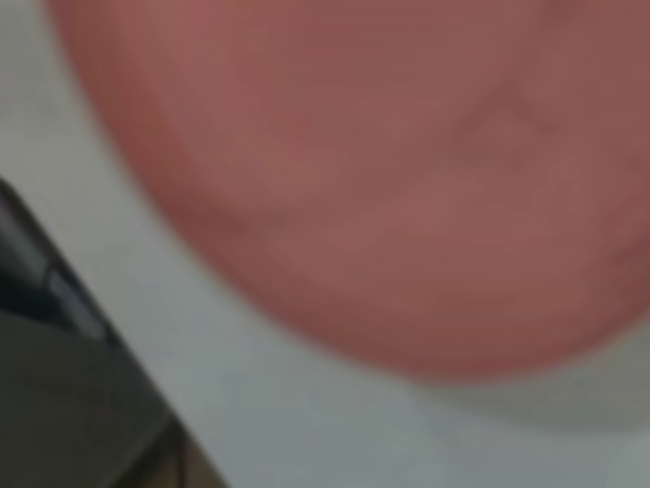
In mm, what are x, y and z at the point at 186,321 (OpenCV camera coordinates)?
(-46, 26, 384)

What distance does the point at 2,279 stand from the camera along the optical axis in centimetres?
105.5

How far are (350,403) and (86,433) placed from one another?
0.890 metres

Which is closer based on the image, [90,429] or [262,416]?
[262,416]

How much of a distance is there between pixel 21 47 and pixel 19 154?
0.044 metres

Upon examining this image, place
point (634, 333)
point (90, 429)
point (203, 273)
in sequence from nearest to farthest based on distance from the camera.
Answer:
point (634, 333) → point (203, 273) → point (90, 429)

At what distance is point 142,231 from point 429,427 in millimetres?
130

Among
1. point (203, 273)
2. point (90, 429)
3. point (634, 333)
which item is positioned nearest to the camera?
point (634, 333)

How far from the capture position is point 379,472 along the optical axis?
0.340 metres

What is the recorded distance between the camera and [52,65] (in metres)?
0.440

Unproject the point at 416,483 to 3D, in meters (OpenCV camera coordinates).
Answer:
(0.027, 0.072, 0.334)

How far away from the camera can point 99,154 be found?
1.377 feet

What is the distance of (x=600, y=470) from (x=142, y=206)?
187 mm

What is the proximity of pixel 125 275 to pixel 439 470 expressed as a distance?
0.136 meters

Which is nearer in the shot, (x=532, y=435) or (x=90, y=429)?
(x=532, y=435)

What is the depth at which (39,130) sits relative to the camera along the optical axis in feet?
1.426

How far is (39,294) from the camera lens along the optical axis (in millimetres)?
1057

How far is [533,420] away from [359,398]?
0.057 meters

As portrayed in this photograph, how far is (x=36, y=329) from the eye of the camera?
106.6 cm

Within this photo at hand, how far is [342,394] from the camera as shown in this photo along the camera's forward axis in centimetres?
35.2

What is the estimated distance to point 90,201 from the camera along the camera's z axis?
0.416 m

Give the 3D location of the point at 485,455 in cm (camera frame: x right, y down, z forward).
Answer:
(4.7, 6.2, 32.7)
